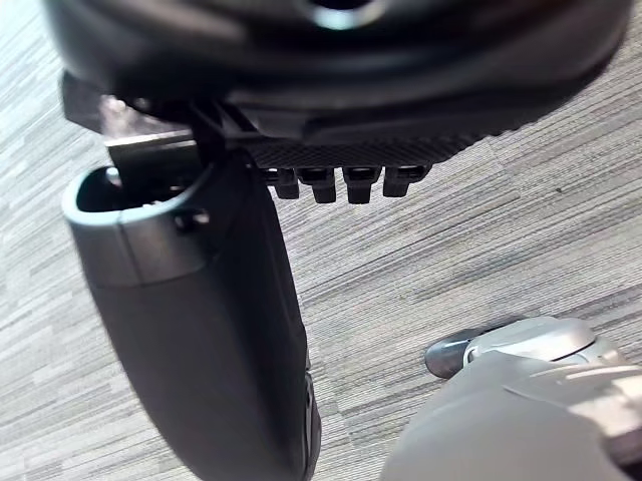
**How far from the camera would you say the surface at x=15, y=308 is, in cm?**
Roughly 93.5 centimeters

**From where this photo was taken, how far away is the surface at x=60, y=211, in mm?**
Roughly 942 millimeters

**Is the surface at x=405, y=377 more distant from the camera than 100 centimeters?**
No

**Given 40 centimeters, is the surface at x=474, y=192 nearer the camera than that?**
No

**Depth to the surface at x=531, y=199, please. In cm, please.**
Roughly 52.4 centimeters

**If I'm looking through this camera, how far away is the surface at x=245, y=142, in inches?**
Roughly 2.4 inches

